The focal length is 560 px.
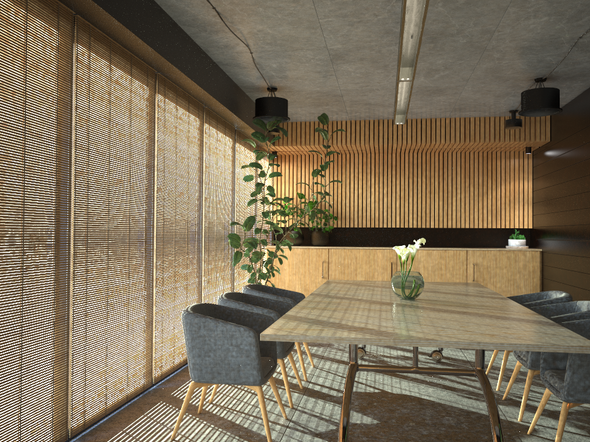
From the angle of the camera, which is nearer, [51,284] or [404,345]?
[404,345]

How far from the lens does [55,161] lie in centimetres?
378

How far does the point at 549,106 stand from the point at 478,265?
3711 millimetres

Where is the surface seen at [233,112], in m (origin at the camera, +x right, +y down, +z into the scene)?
(-0.81, -1.41, 7.29)

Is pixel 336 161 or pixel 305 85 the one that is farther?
pixel 336 161

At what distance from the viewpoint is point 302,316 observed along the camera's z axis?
3.86 meters

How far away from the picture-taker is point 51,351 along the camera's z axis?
147 inches

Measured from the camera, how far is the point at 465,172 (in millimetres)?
10601

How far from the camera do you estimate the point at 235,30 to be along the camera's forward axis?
5497 mm

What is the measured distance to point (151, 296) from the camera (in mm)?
5402

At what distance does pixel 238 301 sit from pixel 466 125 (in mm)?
5818

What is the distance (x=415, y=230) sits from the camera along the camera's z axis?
35.7ft

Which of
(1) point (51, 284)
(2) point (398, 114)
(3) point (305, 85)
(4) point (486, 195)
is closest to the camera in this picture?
(1) point (51, 284)

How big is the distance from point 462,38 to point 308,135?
4447 mm

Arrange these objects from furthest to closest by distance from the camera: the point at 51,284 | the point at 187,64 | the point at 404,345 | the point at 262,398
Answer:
the point at 187,64
the point at 262,398
the point at 51,284
the point at 404,345

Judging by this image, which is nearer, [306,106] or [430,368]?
[430,368]

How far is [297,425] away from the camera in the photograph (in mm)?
4363

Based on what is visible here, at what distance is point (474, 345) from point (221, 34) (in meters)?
4.02

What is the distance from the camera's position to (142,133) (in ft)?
17.7

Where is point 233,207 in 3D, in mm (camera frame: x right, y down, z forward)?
(-909, -194, 8214)

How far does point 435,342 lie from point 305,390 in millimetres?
2600

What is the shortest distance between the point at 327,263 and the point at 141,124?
5815mm

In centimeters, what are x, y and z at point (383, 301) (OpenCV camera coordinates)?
(76, 69, 482)
